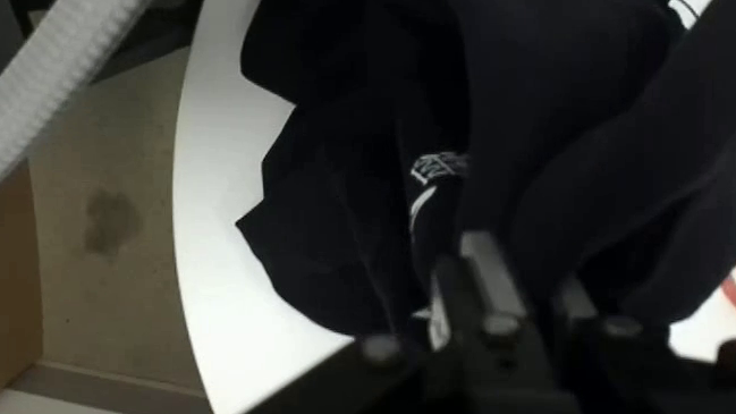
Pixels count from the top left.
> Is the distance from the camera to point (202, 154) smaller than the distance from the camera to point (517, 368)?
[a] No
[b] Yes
[a] No
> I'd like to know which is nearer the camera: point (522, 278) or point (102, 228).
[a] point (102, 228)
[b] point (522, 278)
[b] point (522, 278)
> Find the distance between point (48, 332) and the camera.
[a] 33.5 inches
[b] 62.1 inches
[b] 62.1 inches
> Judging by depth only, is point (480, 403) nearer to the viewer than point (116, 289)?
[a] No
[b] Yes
[b] Yes
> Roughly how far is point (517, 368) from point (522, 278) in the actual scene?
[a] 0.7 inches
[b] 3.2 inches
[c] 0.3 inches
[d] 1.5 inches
[d] 1.5 inches
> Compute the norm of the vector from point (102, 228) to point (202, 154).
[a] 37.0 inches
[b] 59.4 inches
[a] 37.0 inches
